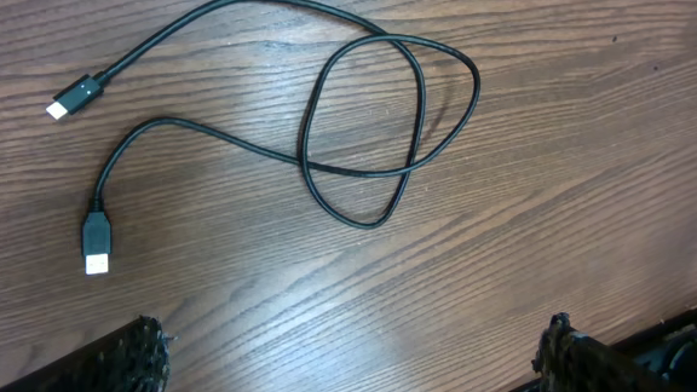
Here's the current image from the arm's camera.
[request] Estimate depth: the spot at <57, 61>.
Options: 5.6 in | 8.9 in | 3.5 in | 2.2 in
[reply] 8.9 in
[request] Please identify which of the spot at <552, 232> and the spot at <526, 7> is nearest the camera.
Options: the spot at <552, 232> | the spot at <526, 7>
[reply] the spot at <526, 7>
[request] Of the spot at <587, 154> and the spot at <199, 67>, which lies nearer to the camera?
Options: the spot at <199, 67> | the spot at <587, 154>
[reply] the spot at <199, 67>
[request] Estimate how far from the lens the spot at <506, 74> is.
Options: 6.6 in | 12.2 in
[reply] 12.2 in
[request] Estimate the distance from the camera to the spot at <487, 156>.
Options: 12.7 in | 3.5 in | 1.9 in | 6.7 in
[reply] 12.7 in
